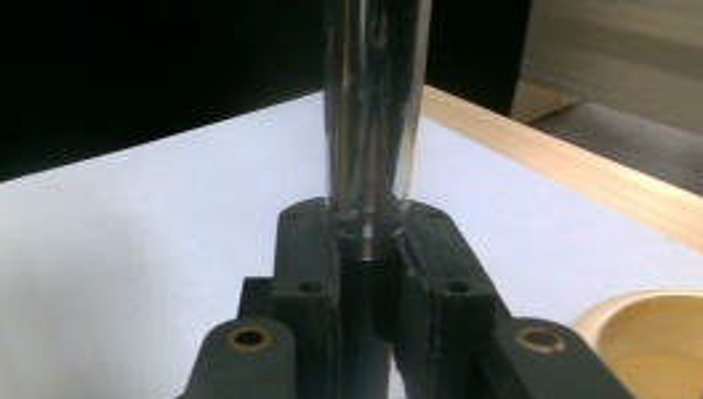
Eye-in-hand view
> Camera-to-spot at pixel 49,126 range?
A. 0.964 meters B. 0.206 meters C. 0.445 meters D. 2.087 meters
A
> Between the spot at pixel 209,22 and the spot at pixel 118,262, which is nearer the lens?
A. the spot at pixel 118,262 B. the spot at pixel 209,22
A
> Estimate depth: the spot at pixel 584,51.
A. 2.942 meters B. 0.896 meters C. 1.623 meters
C
